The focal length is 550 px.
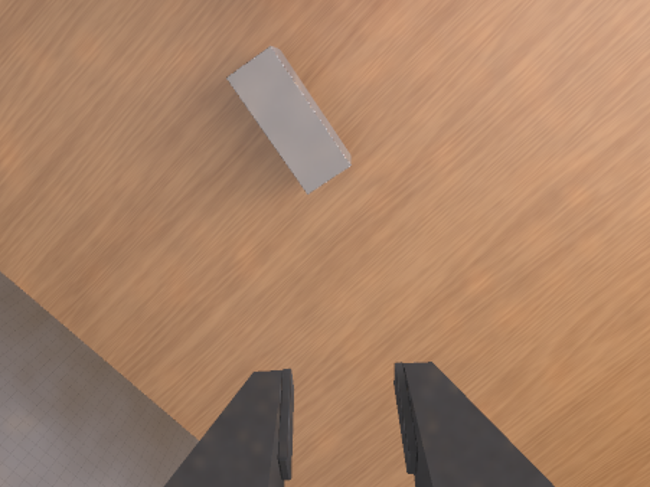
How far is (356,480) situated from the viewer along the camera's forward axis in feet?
1.55

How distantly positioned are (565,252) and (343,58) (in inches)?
8.54

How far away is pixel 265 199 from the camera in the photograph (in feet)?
1.32

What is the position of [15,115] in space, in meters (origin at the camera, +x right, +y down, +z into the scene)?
(-0.223, -0.092, 0.392)

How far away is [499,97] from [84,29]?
11.49 inches

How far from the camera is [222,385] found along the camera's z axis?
1.479 ft

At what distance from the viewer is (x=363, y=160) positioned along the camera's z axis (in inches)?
15.43

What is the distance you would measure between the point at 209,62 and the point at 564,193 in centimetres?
27.0

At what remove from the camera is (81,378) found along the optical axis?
0.62m

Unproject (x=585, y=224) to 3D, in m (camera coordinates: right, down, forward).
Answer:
(0.192, -0.015, 0.400)

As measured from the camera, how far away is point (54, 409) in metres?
0.56

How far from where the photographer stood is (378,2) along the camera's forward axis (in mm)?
359

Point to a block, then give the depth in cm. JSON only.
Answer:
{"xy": [290, 118], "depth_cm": 33.6}

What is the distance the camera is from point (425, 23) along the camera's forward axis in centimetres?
36.2
